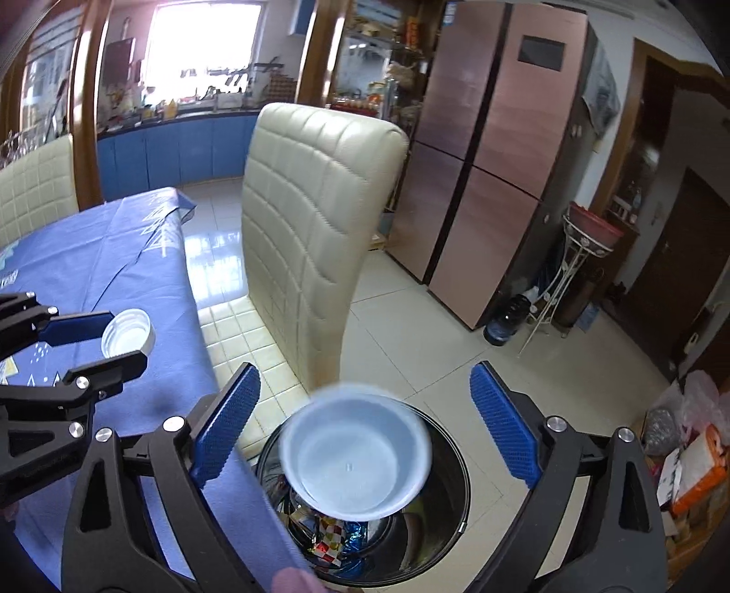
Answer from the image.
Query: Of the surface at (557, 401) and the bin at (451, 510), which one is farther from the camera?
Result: The surface at (557, 401)
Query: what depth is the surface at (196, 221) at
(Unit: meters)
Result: Approximately 1.91 m
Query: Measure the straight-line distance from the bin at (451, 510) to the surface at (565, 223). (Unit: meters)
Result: Approximately 1.41 m
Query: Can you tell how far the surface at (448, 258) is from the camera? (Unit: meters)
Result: Approximately 1.48 m
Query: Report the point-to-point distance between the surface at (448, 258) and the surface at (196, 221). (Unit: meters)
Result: Approximately 1.88 m
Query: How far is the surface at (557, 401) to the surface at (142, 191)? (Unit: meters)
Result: Approximately 3.88 m
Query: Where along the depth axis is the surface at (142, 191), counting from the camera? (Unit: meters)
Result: Approximately 2.13 m
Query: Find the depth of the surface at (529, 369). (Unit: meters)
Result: Approximately 1.32 m
